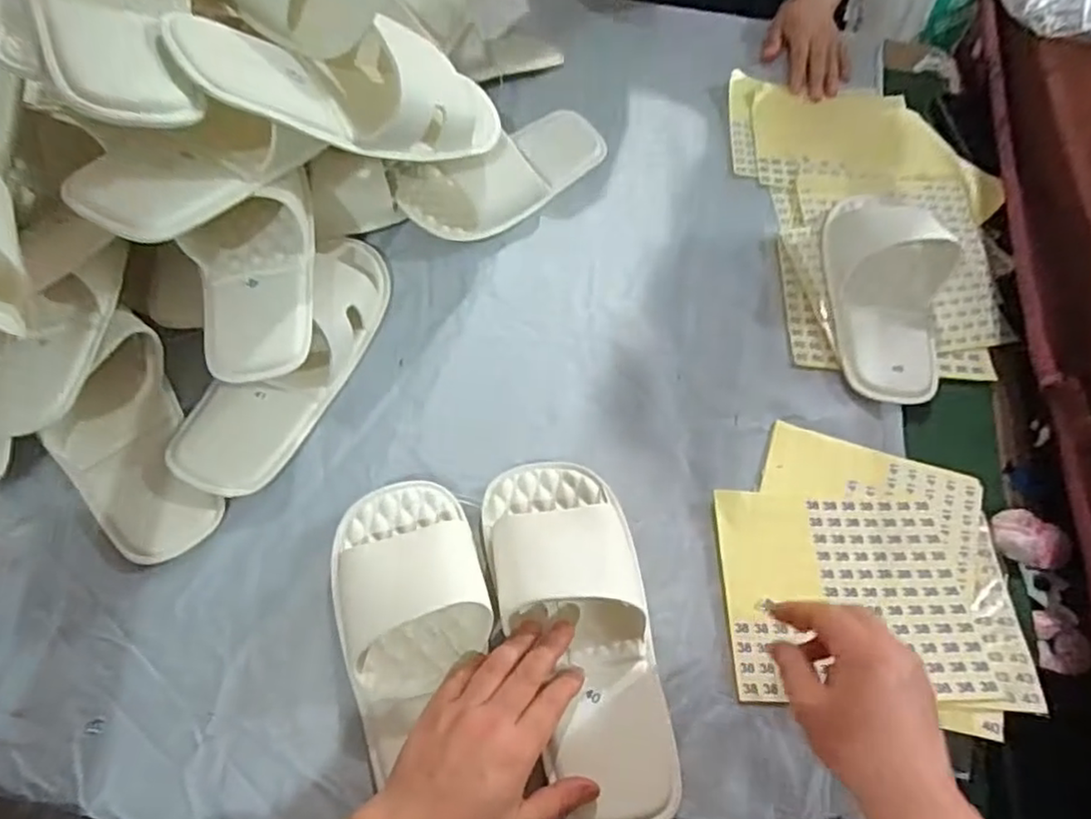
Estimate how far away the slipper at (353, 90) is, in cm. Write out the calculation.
Edges: (168, 16), (496, 144)
Actual size across the line of sight ≈ 26.7 cm
Size in the image = √((496 - 168)² + (144 - 16)²) = 352 px
Focal length ≈ 660 px
Distance from the camera = focal length · actual size / size in the image = 660 · 26.7 / 352 = 50.1 cm
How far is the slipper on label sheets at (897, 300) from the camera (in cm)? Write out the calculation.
Edges: (891, 198), (891, 403)
Actual size across the line of sight ≈ 18.4 cm
Size in the image = 403 - 198 = 205 px
Distance from the camera = focal length · actual size / size in the image = 660 · 18.4 / 205 = 59.2 cm
